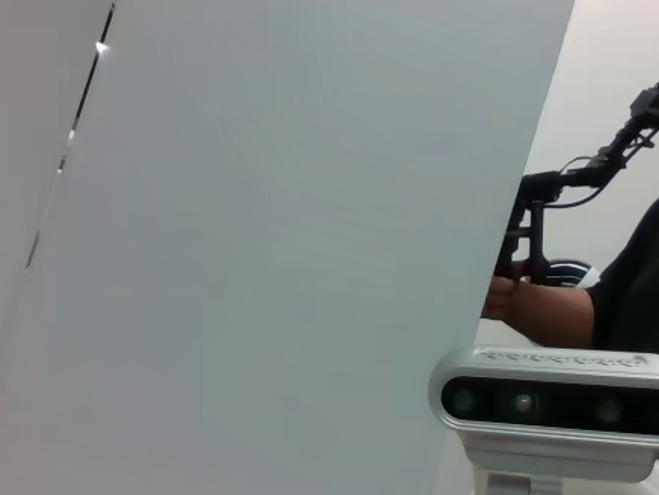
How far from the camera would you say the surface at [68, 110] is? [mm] about 789 mm
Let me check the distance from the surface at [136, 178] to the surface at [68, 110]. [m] about 0.081 m
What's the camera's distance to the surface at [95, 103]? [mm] about 806 mm
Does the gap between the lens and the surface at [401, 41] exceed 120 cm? no
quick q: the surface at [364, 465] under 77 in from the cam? yes
